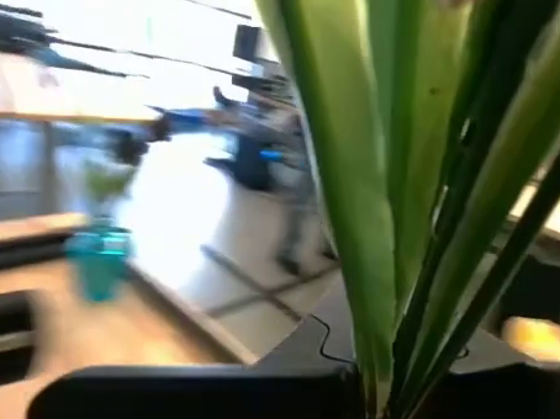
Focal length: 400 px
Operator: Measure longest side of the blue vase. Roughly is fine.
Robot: 5 inches.
